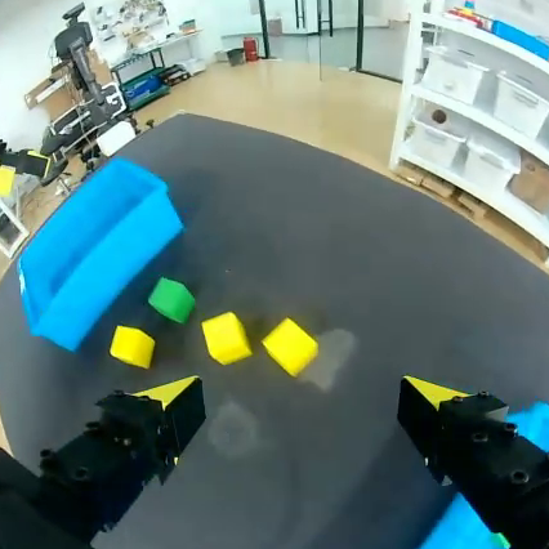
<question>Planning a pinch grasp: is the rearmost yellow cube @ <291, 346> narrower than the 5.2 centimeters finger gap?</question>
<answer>Yep.</answer>
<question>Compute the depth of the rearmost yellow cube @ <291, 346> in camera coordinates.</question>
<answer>0.21 meters.</answer>
